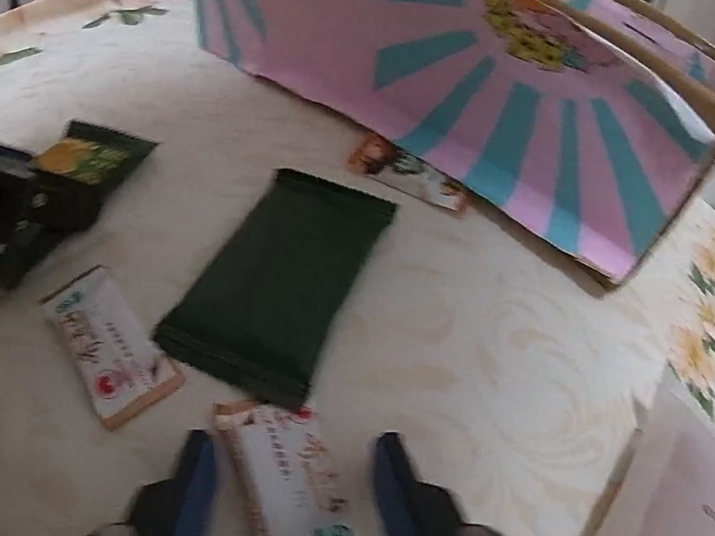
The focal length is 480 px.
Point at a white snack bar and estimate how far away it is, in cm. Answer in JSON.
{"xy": [298, 495], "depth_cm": 11.7}
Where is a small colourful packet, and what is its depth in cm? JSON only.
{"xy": [407, 169], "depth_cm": 19.9}
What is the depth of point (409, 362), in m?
0.147
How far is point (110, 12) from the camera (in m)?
0.347
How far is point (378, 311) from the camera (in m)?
0.158
